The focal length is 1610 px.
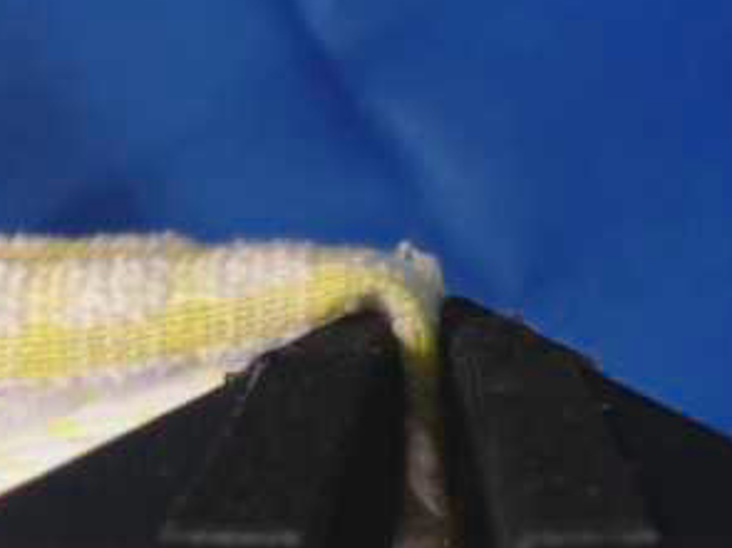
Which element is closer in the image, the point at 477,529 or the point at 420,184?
the point at 477,529

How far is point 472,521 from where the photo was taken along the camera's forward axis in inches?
4.88

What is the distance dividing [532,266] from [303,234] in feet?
0.152

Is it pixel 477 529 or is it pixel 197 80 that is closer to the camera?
pixel 477 529

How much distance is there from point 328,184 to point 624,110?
6.2 cm

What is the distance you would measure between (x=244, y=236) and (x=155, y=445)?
0.729ft

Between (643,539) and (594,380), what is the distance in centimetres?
3.5

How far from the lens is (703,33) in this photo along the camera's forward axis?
33.2cm

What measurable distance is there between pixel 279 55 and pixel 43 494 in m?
0.250

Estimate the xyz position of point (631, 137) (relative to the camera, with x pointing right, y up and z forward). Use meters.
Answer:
(0.054, 0.028, 0.326)

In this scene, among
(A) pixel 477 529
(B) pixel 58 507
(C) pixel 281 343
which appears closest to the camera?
(B) pixel 58 507

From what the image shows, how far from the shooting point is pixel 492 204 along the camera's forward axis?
1.061 feet

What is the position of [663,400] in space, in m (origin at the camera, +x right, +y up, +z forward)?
(0.057, -0.024, 0.309)

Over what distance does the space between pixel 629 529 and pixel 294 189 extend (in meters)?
0.242

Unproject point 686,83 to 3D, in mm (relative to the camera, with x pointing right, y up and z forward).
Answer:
(66, 39, 328)

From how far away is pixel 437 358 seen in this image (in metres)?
0.142

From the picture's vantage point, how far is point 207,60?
13.34 inches

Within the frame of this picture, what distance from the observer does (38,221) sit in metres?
0.331

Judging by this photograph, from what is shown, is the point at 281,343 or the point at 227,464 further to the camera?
the point at 281,343

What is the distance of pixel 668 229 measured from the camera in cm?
31.9

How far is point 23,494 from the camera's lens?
0.095 metres

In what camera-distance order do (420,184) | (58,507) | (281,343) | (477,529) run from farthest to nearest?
(420,184), (281,343), (477,529), (58,507)

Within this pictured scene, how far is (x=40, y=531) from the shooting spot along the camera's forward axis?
0.292 feet
